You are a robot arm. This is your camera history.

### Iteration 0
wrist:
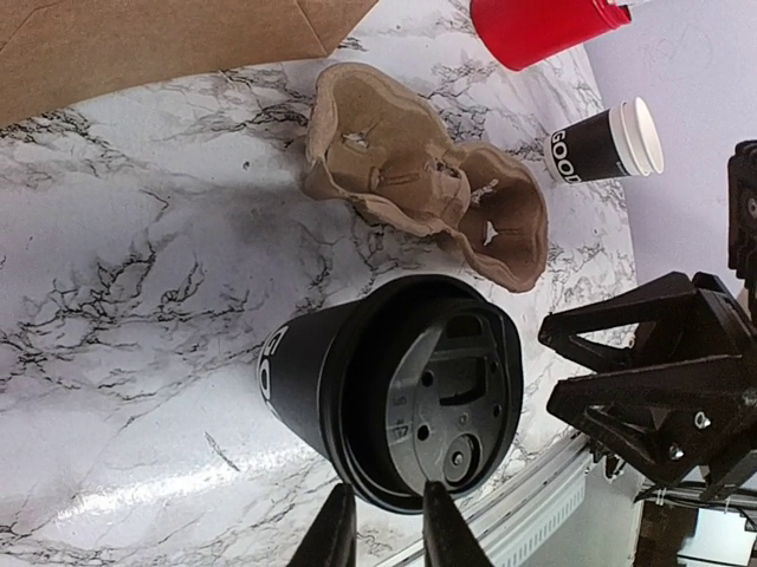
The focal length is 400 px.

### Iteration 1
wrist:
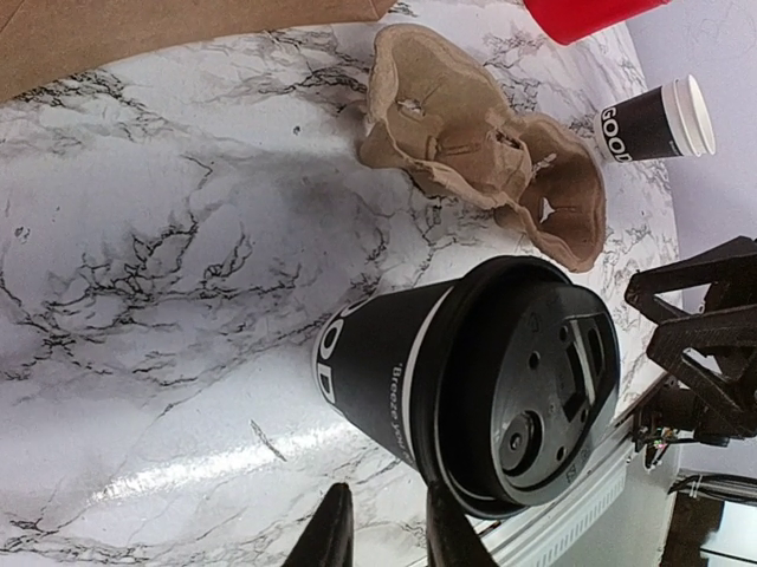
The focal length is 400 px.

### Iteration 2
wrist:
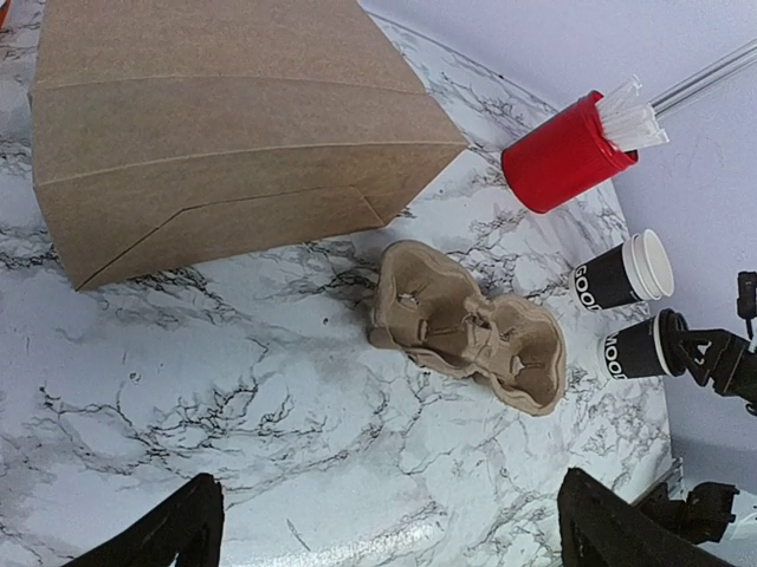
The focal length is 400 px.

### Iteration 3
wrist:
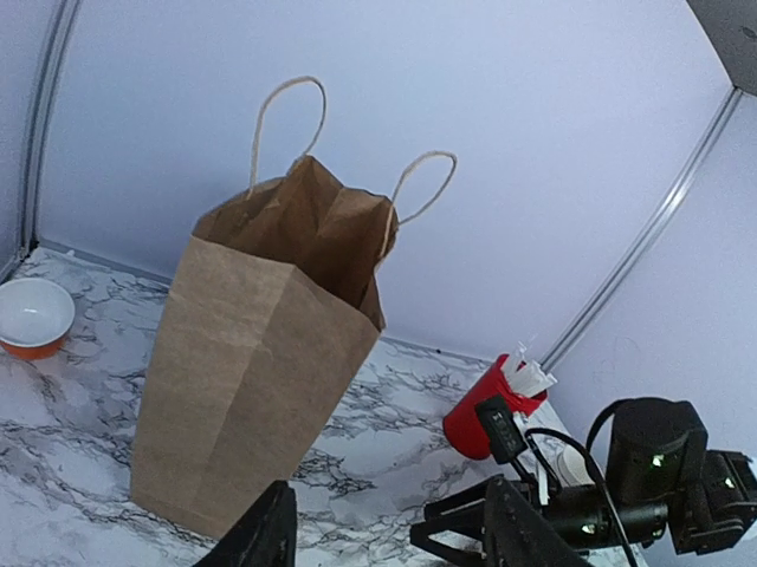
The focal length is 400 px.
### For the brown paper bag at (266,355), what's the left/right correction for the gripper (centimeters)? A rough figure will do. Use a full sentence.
The left-right offset of the brown paper bag at (266,355) with respect to the end effector is 7 cm to the left.

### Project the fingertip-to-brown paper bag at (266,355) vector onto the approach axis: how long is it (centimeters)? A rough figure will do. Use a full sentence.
The approach depth from the fingertips to the brown paper bag at (266,355) is about 12 cm.

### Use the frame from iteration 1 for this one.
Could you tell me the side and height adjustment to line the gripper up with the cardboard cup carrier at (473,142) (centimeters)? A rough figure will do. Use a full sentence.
The in-plane displacement between the gripper axis and the cardboard cup carrier at (473,142) amounts to 5 cm to the right and 7 cm up.

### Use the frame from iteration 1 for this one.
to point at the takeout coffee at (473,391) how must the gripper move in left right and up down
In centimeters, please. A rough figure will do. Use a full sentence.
In the wrist camera view, aligning the jaws with the takeout coffee at (473,391) takes a move of 2 cm to the right and 2 cm up.

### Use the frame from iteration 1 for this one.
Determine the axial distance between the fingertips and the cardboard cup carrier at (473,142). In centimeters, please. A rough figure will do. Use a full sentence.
Along the gripper's pointing direction, the cardboard cup carrier at (473,142) lies ahead of the fingertips by 18 cm.

